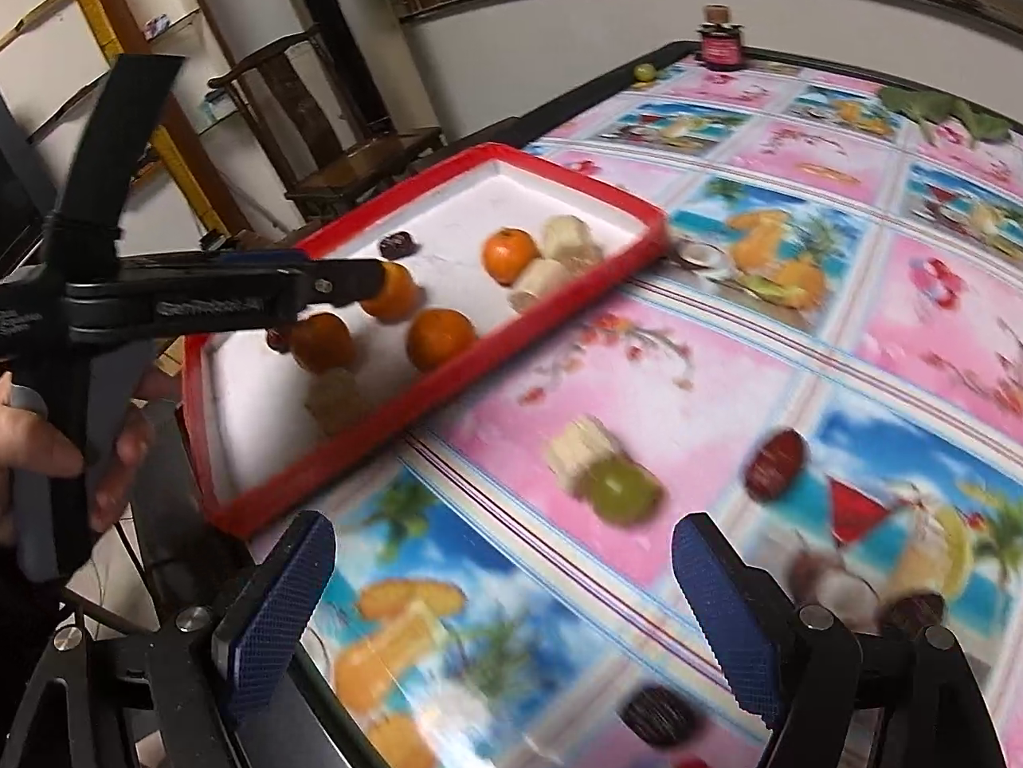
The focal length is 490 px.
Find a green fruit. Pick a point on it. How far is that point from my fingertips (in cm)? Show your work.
Where the fingertips would meet: pixel (505, 519), depth ≈ 12.9 cm
Green fruit: pixel (617, 489), depth ≈ 17.0 cm
Forward = object depth − fingertip depth = 17.0 − 12.9 = 4.1 cm
Right of the fingertips ≈ 4.1 cm
Down from the fingertips ≈ 0.1 cm
Straight-line distance = √(forward² + right² + down²) = √(4.1² + 4.1² + 0.1²) = 5.8 cm
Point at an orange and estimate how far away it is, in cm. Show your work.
Location: (440, 334)
Edges: (407, 354), (464, 316)
Size in the image = √((464 − 407)² + (354 − 316)²) = 69 px
Actual size ≈ 3.5 cm
Distance from the camera = focal length × actual size ÷ size in the image = 490 × 3.5 ÷ 69 = 24.9 cm
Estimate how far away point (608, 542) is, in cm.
18.0
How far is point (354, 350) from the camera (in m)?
0.287
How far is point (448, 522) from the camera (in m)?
0.205
